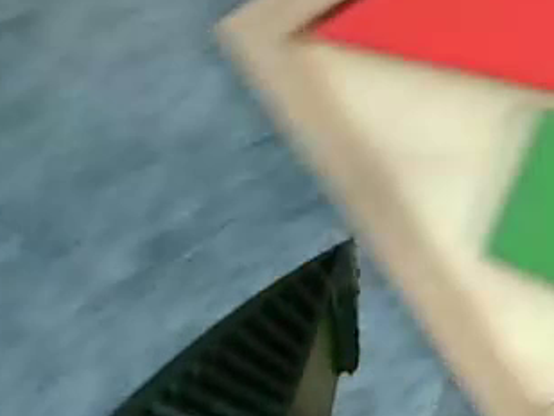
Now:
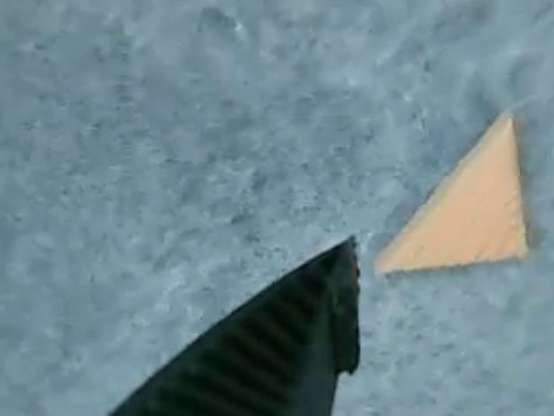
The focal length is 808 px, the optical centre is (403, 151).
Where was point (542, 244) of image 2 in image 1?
out of view
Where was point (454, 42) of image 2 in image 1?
[134, 300]
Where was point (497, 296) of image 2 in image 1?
out of view
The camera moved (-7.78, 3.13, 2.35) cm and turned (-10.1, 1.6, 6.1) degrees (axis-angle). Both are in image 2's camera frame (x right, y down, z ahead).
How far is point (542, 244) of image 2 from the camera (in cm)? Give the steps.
In image 1: out of view, so can't triangulate
Depth by eye ~ 18.9 cm
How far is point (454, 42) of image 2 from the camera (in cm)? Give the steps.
In image 1: (134, 300)
Lens distortion: small
With the camera's turn undone = (134, 300) rotated by (10.1, -1.6, -6.1) degrees = (124, 185)
Disparity in x = 124 - 454 = -330 px
Pixels from centre = 124 - 403 = -279 px
Depth = (focal length * move right - pixels from centre * move ahead) / disparity = (808 * (-7.78) - (-279) * 2.35) / (-330) = (-6286.24 - (-655.65)) / (-330) = -5630.59 / (-330) = 17.1 cm
